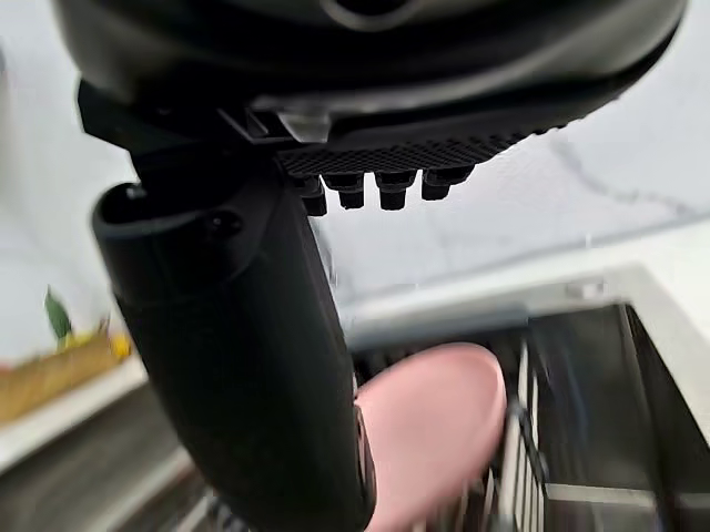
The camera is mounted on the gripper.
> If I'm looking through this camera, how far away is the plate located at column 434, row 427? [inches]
about 10.8in
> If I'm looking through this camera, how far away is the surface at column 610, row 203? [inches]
about 14.9in
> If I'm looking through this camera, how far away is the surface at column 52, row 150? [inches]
about 28.6in
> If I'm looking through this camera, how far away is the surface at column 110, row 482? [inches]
about 21.5in
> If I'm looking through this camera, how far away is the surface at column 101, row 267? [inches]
about 31.7in
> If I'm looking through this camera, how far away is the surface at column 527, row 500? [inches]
about 7.3in
